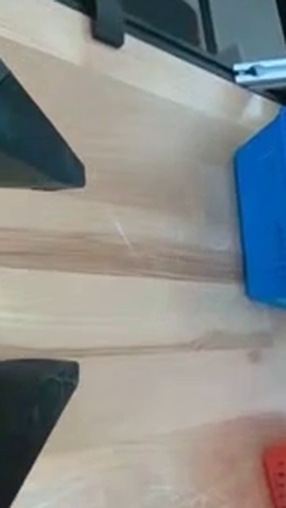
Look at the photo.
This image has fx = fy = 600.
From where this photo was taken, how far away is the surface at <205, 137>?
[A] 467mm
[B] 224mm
[A] 467mm

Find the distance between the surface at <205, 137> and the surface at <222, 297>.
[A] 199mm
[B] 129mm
[B] 129mm

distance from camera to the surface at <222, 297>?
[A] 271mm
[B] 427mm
[B] 427mm

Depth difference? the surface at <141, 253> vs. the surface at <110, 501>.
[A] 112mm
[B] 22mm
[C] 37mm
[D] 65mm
[D] 65mm

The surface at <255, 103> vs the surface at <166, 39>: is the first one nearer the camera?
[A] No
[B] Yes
[A] No

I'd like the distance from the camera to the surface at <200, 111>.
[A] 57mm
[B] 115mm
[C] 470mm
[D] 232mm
[C] 470mm

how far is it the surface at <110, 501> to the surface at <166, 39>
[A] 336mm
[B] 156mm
[A] 336mm

